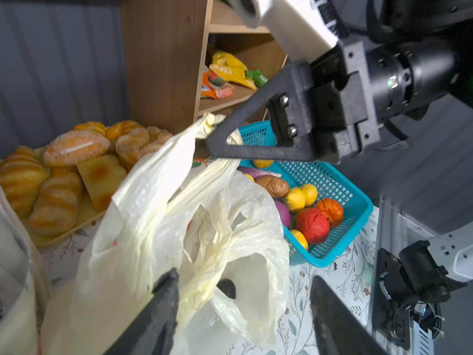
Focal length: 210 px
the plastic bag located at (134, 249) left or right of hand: Left.
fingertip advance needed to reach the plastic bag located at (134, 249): 2.2 centimetres.
